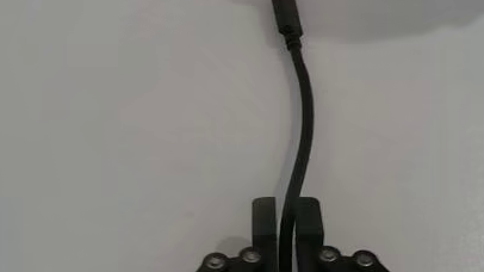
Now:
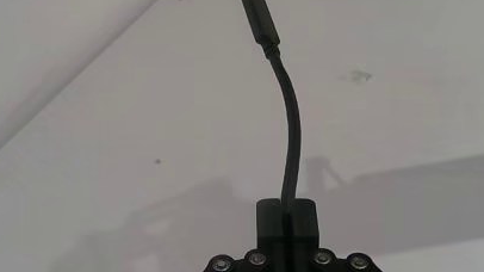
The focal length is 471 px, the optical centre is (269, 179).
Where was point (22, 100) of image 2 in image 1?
out of view
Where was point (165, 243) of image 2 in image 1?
[104, 16]
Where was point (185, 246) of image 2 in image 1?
[133, 20]
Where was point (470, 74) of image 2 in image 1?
out of view
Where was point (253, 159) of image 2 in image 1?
out of view
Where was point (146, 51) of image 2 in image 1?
out of view
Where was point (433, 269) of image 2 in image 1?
[475, 63]
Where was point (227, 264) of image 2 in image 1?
on the gripper
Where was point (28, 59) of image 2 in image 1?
out of view
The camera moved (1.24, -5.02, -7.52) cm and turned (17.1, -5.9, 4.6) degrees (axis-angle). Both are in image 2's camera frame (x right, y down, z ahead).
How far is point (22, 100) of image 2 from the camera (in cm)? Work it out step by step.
Match in image 1: out of view, so can't triangulate
Estimated depth: about 50.0 cm
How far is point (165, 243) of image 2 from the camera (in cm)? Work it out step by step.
Match in image 1: (104, 16)
Lens distortion: small
Corrected for the turn = (104, 16) rotated by (-17.1, 5.9, -4.6) degrees = (158, 176)
Disparity in y = 176 - 243 = -67 px
Pixels from centre = 176 - 179 = -3 px
Depth = (focal length * move down - pixels from centre * move ahead) / disparity = (471 * (-5.02) - (-3) * (-7.52)) / (-67) = (-2364.42 - 22.56) / (-67) = -2386.98 / (-67) = 35.6 cm
